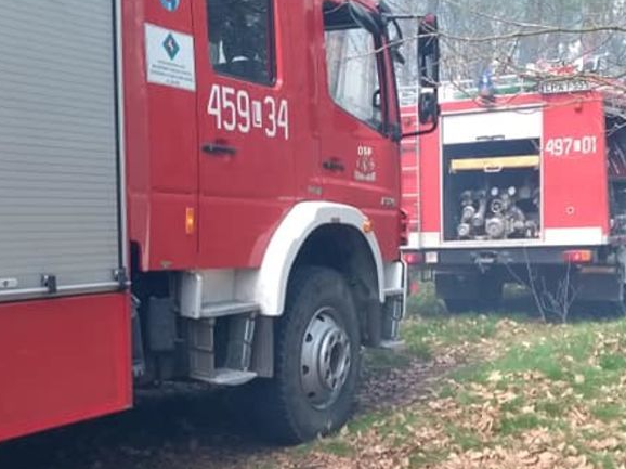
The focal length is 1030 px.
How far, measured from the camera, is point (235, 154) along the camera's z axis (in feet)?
20.0

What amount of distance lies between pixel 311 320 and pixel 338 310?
1.25 feet

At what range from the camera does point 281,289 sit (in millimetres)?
6264

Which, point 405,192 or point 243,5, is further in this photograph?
point 405,192

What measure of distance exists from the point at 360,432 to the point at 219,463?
1094 millimetres

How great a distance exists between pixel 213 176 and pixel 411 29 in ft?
11.5

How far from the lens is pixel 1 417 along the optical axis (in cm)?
444

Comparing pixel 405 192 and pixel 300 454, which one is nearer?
pixel 300 454

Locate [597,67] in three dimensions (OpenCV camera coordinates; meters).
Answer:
(2.48, -1.44, 9.04)

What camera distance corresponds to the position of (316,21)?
7.01m

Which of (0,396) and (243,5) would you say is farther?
(243,5)

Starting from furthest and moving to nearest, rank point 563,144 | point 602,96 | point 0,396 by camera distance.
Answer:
point 563,144, point 602,96, point 0,396

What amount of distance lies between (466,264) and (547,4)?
8.15m

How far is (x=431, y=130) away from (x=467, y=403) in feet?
6.85

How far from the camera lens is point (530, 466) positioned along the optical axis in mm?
6268

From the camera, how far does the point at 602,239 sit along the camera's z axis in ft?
40.5

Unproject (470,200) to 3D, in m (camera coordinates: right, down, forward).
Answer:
(2.07, -0.43, 13.51)

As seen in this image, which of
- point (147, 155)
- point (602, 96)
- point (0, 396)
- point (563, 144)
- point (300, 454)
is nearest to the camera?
point (0, 396)

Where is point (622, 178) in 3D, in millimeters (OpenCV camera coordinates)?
(4193, -757, 13917)

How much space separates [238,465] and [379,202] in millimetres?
2528

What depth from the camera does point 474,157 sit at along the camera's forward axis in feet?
43.8

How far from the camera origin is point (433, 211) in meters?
13.4

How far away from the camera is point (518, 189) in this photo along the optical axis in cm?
1341
